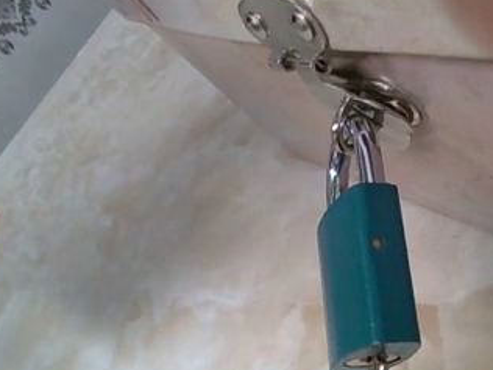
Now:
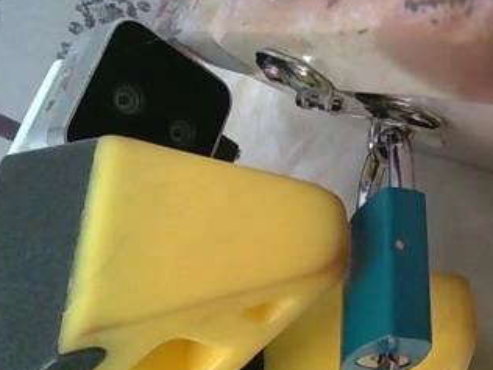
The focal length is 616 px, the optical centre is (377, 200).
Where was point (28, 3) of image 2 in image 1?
out of view
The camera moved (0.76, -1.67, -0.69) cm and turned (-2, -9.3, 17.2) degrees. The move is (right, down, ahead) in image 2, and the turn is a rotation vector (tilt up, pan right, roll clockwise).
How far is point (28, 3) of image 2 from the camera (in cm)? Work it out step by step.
Match in image 1: out of view, so can't triangulate
Depth by eye ≈ 63.0 cm
